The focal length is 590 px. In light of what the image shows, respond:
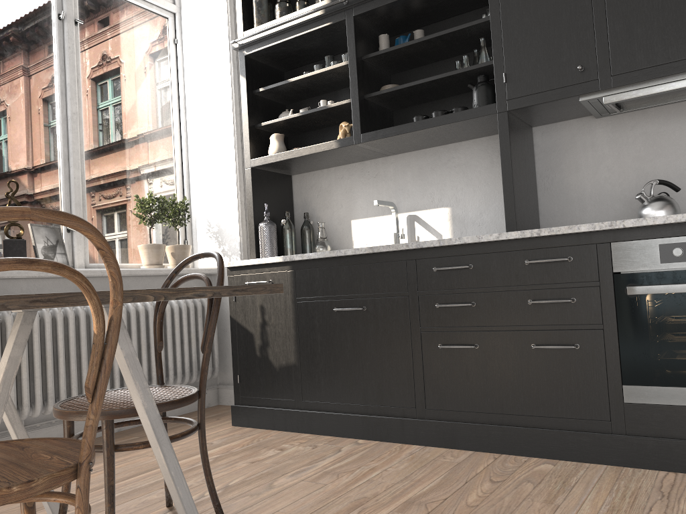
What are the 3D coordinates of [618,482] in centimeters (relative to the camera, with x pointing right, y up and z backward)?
(98, -79, -212)

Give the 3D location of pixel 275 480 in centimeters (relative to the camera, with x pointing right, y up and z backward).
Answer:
(-27, -88, -238)

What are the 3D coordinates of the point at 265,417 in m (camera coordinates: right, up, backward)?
(-0.43, -0.86, -3.29)

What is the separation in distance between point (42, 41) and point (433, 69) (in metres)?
2.32

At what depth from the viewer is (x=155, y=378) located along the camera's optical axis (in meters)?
3.51

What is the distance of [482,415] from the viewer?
261 cm

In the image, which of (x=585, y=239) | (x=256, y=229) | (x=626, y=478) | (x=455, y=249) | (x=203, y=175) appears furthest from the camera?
(x=203, y=175)

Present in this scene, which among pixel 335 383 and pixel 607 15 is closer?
pixel 607 15

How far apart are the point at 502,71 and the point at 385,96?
0.70 m

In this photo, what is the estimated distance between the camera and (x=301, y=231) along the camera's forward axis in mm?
3763

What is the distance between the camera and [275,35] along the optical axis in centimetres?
354

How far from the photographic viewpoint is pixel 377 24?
11.0 ft

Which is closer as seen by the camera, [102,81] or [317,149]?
[317,149]

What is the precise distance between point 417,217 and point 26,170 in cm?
225

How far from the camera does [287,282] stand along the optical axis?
3.22m

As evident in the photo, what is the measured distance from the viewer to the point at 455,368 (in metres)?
2.69

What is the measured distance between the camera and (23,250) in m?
3.12

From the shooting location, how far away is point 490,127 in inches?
120

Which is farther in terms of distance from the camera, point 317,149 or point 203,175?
point 203,175

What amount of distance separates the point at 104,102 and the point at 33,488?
3305 mm

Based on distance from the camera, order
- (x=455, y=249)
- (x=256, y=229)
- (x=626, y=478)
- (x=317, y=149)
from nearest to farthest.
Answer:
(x=626, y=478), (x=455, y=249), (x=317, y=149), (x=256, y=229)

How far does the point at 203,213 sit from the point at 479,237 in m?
2.32

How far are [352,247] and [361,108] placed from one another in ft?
2.92
